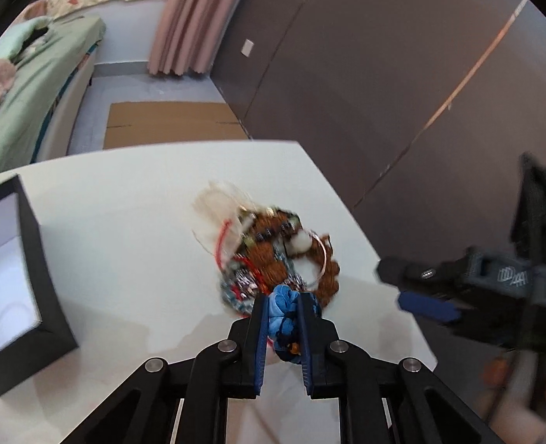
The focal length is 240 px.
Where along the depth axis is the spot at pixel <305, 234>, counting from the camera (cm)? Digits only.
21.2
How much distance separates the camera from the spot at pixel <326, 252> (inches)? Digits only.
8.6
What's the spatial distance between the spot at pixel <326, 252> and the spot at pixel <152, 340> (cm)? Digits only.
16.7
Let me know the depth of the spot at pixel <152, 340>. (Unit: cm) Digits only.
13.1
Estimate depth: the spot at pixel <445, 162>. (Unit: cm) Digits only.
44.8
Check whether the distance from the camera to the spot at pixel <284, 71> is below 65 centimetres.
nope
